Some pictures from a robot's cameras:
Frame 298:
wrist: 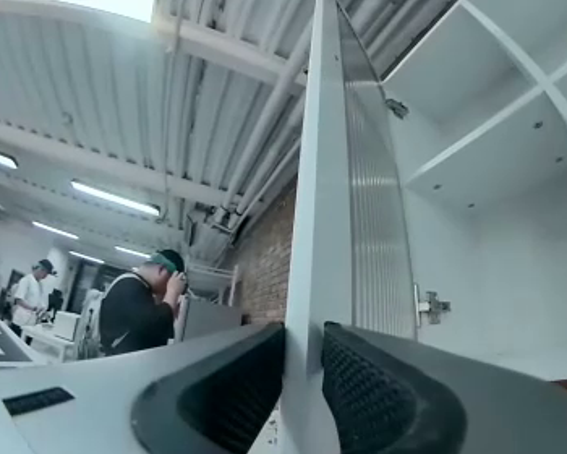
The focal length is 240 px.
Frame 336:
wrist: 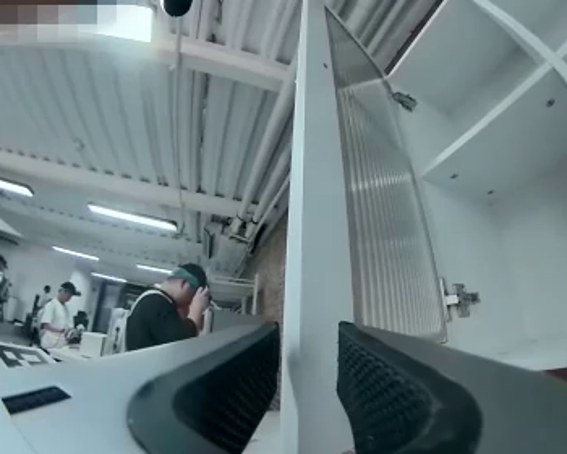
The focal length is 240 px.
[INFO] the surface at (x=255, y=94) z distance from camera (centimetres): 169.4
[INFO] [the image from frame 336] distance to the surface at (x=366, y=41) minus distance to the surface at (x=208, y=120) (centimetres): -103.5
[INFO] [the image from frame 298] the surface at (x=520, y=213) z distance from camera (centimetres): 35.9
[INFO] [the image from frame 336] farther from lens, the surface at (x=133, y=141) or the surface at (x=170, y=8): surface at (x=133, y=141)
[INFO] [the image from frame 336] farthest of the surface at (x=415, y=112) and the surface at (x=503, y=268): surface at (x=415, y=112)
